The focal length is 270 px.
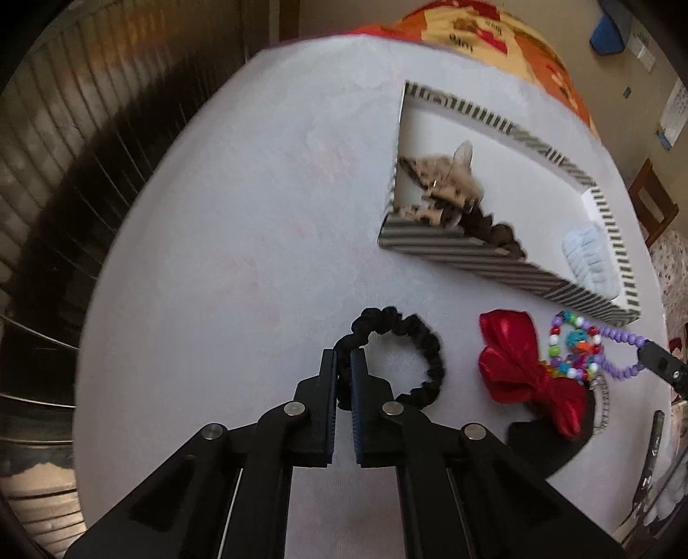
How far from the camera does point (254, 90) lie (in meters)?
0.242

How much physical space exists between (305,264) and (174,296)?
91mm

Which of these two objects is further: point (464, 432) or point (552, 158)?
point (552, 158)

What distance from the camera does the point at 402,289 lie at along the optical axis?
0.553ft

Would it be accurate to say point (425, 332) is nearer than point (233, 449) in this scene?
No

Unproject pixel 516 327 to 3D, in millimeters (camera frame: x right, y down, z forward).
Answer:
(117, 26, 151)

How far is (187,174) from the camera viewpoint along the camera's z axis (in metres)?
0.184

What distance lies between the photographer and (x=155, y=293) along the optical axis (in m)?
0.145

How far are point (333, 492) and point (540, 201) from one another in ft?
1.110

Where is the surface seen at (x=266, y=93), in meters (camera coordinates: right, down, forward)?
(-0.091, -0.231, 0.241)

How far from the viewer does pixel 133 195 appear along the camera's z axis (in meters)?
0.170

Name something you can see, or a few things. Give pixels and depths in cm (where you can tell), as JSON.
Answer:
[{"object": "black scrunchie", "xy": [400, 357], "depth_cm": 15.2}, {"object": "red bow", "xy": [529, 370], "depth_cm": 12.6}, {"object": "coiled band", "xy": [604, 400]}]

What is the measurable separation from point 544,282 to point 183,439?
0.270m

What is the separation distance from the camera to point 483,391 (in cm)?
14.8

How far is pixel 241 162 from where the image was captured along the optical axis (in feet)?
0.637

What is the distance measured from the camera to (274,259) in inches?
6.52

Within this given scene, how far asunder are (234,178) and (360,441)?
201 mm

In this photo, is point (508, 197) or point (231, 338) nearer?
point (231, 338)
